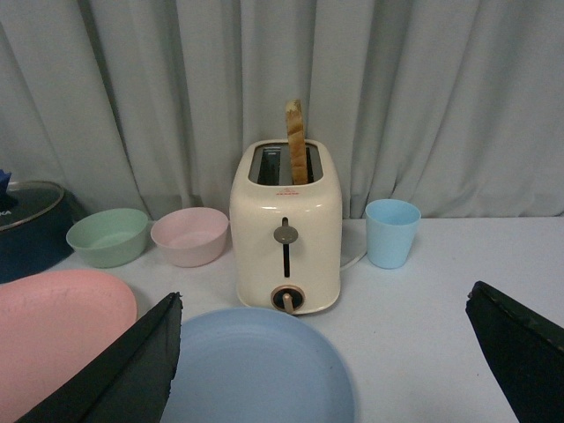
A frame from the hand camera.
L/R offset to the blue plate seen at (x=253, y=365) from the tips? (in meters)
Left by 0.039 meters
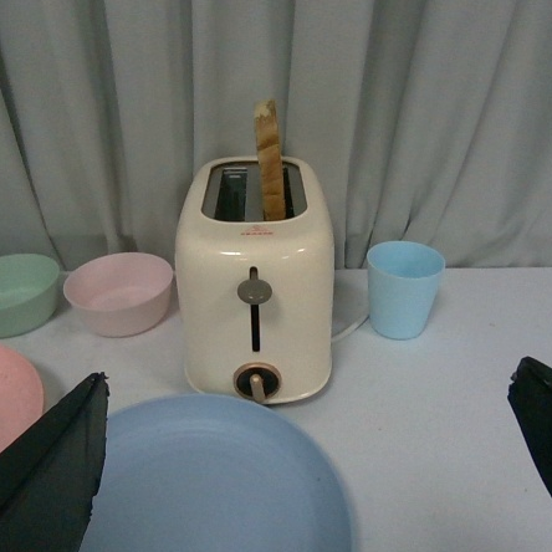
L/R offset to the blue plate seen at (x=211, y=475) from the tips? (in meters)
Left by 0.037 meters
